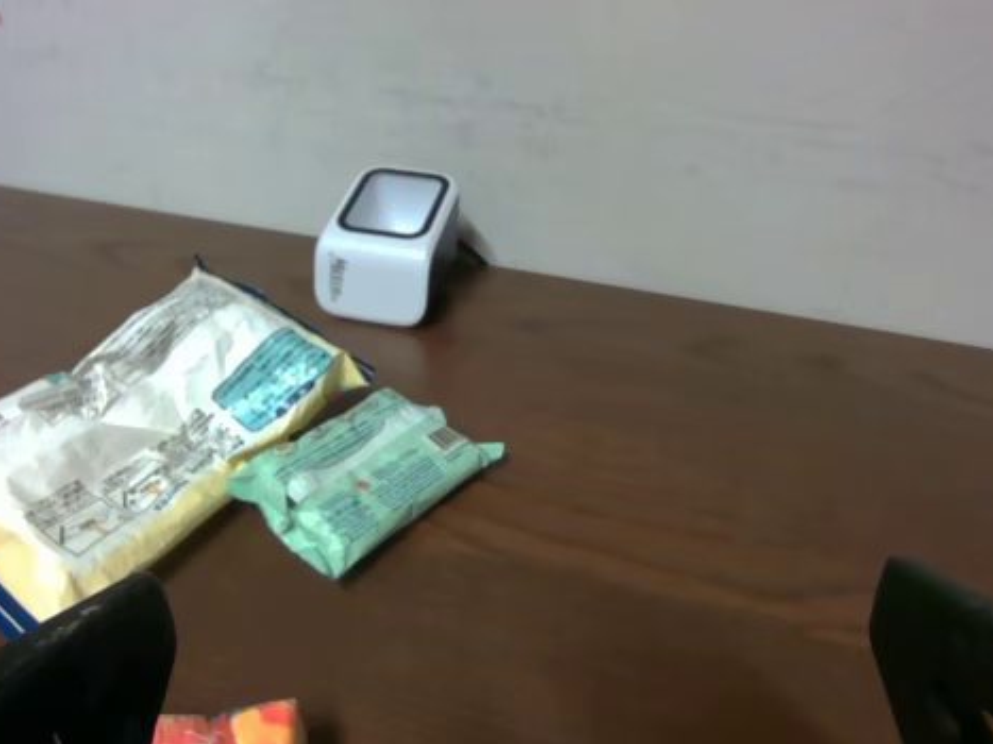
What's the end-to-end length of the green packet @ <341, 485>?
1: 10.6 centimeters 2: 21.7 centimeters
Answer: 1: 10.6 centimeters
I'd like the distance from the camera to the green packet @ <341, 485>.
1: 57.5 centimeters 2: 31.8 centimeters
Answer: 2: 31.8 centimeters
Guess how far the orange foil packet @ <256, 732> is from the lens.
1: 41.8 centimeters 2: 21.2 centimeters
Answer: 2: 21.2 centimeters
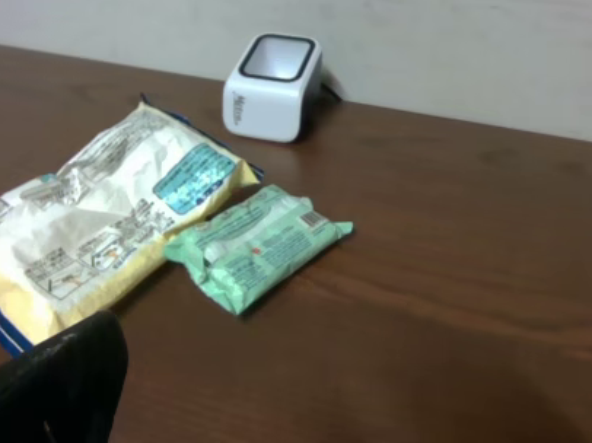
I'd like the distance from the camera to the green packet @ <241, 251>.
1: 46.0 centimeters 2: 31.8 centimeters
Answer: 2: 31.8 centimeters
